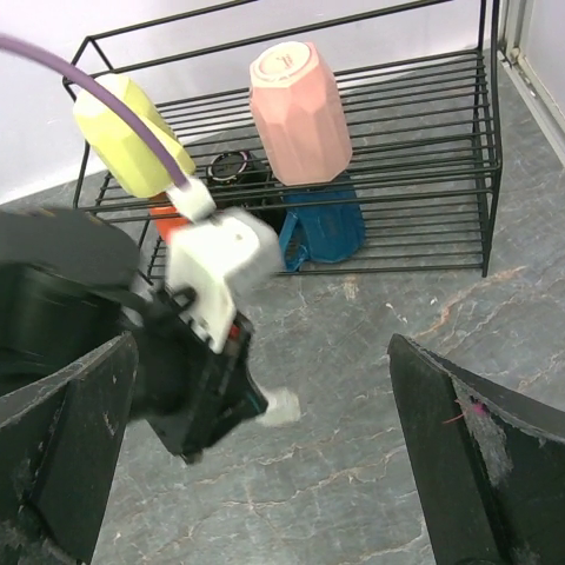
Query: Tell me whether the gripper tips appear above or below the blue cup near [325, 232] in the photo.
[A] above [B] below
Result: B
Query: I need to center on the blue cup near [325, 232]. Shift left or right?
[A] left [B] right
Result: B
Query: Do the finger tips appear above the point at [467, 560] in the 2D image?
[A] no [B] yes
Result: B
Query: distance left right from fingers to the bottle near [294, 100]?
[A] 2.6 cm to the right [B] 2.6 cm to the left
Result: A
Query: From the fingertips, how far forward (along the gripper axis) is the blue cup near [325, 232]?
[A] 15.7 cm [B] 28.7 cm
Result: B
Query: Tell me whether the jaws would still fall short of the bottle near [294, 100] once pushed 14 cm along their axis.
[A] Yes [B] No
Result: A
